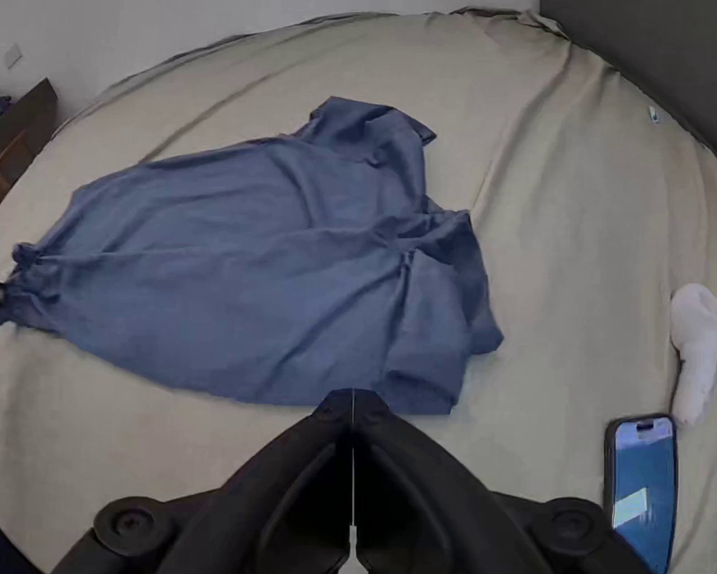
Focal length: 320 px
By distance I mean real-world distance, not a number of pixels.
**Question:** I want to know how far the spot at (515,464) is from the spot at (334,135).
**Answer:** 40.7cm

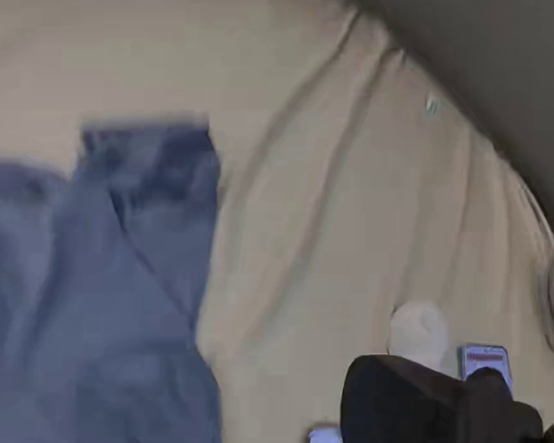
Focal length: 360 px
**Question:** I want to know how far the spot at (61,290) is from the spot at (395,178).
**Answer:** 49.2cm

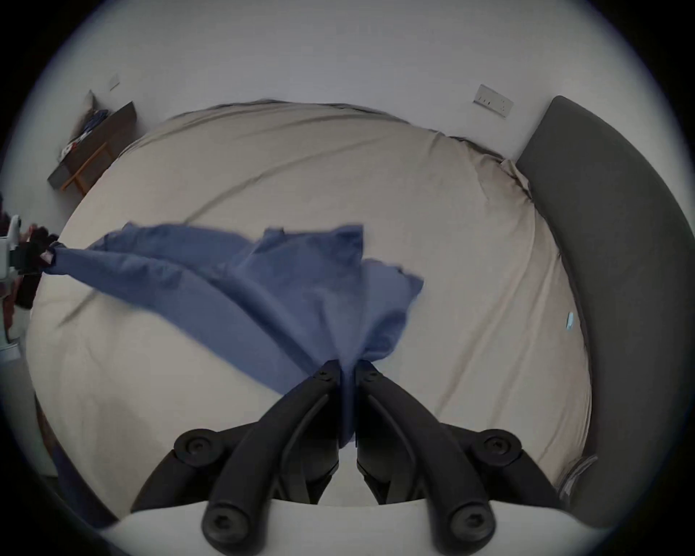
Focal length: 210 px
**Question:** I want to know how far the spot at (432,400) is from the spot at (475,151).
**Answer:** 96.0cm

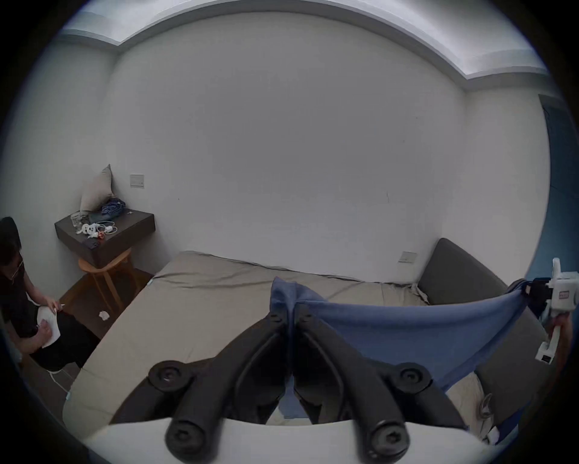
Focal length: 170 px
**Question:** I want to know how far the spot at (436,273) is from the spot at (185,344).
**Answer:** 169.1cm

